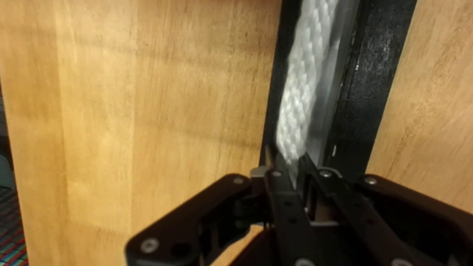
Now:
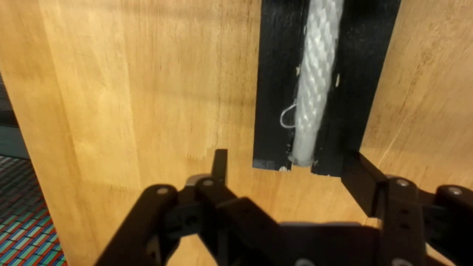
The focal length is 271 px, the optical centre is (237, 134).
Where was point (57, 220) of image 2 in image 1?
[33, 260]
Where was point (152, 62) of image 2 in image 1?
[159, 113]
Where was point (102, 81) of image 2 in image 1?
[107, 126]
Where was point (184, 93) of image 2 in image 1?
[186, 144]
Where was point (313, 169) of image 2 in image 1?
hidden
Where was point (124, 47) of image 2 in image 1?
[134, 97]
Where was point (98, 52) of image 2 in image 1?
[108, 100]
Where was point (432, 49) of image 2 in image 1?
[414, 125]
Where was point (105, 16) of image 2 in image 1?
[120, 69]
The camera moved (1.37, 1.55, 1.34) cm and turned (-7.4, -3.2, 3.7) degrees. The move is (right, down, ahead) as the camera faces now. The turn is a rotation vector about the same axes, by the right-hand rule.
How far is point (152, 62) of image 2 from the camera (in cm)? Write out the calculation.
Match in image 1: (159, 113)
Lens distortion: small
With the camera's turn undone = (159, 113) rotated by (7.4, 3.2, -3.7) degrees = (172, 82)
Shift in x = 172 - 152 = 20 px
Pixels from centre = 172 - 237 = -65 px
Depth = (focal length * move right - pixels from centre * move ahead) / shift = (271 * 1.37 - (-65) * 1.34) / 20 = (371.27 - (-87.1)) / 20 = 458.37 / 20 = 22.9 cm
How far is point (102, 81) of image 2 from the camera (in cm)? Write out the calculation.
Match in image 1: (107, 126)
Lens distortion: small
With the camera's turn undone = (107, 126) rotated by (7.4, 3.2, -3.7) degrees = (123, 99)
Shift in x = 123 - 102 = 21 px
Pixels from centre = 123 - 237 = -114 px
Depth = (focal length * move right - pixels from centre * move ahead) / shift = (271 * 1.37 - (-114) * 1.34) / 21 = (371.27 - (-152.76)) / 21 = 524.03 / 21 = 25.0 cm
